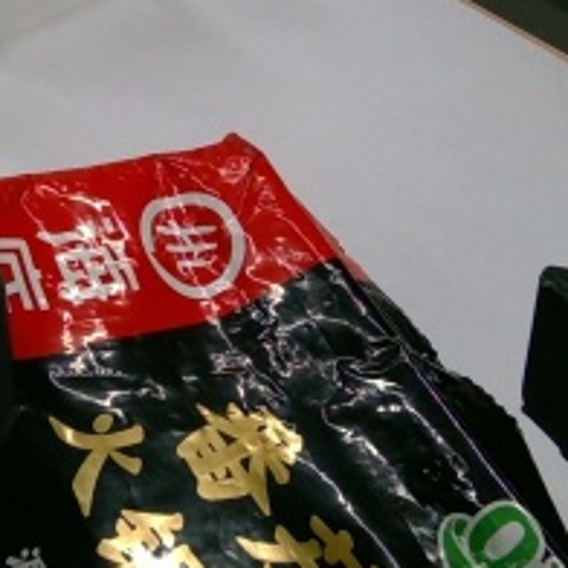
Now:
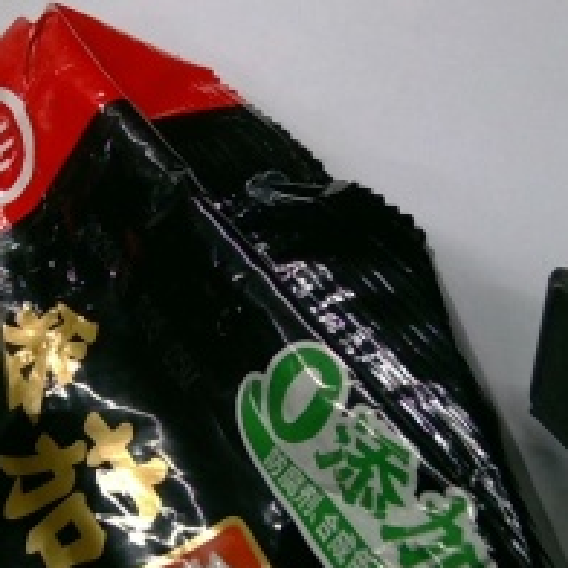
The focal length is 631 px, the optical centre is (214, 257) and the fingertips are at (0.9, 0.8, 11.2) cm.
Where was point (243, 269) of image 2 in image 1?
[454, 434]
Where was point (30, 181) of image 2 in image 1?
[229, 287]
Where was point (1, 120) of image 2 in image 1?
[207, 223]
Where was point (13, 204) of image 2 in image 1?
[208, 302]
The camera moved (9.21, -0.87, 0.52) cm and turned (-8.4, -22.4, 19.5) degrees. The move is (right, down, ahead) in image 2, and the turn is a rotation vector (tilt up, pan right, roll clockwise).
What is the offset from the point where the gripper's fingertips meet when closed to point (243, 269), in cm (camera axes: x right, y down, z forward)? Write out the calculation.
In image 1: (454, 434)
Lens distortion: small
With the camera's turn undone = (454, 434) rotated by (8.4, 22.4, -19.5) degrees = (839, 212)
Disparity in x = 839 − 243 = 596 px
Pixels from centre = 839 − 214 = 625 px
Depth = (focal length × move right − pixels from centre × move ahead) / disparity = (631 × 9.21 − 625 × 0.52) / 596 = (5811.51 − 325) / 596 = 5486.51 / 596 = 9.2 cm
Right of the camera = (x − centre x) × depth / focal length = (243 − 214) × 9.2 / 631 = 0.4 cm
Down from the camera = (y − centre y) × depth / focal length = (269 − 257) × 9.2 / 631 = 0.2 cm
From the fingertips = (right, down, depth) − fingertips = (0.4, 0.2, 9.2) − (0.9, 0.8, 11.2) = (-0.5, -0.6, -2.0) cm
If I closed now, would that point be between the fingertips? maybe
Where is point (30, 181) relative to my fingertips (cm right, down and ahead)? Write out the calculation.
In image 1: (229, 287)
Lens distortion: small
With the camera's turn undone = (229, 287) rotated by (8.4, 22.4, -19.5) degrees = (481, 141)
Disparity in x = 481 − 30 = 451 px
Pixels from centre = 481 − 214 = 267 px
Depth = (focal length × move right − pixels from centre × move ahead) / disparity = (631 × 9.21 − 267 × 0.52) / 451 = (5811.51 − 138.84) / 451 = 5672.67 / 451 = 12.6 cm
Right of the camera = (x − centre x) × depth / focal length = (30 − 214) × 12.6 / 631 = -3.7 cm
Down from the camera = (y − centre y) × depth / focal length = (181 − 257) × 12.6 / 631 = -1.5 cm
From the fingertips = (right, down, depth) − fingertips = (-3.7, -1.5, 12.6) − (0.9, 0.8, 11.2) = (-4.6, -2.3, 1.4) cm
If I closed now, would that point be between the fingertips? no
